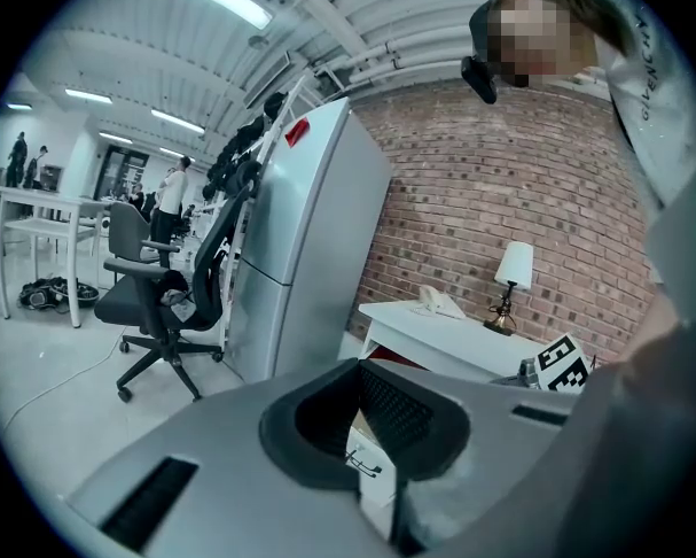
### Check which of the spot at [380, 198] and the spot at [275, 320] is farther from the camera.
the spot at [380, 198]

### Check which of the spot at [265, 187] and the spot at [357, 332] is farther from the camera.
the spot at [357, 332]

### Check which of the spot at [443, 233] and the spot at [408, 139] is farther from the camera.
the spot at [408, 139]

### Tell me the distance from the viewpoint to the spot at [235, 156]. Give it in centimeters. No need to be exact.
136 centimetres

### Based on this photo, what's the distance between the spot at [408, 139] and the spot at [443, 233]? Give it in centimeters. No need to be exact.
76 centimetres

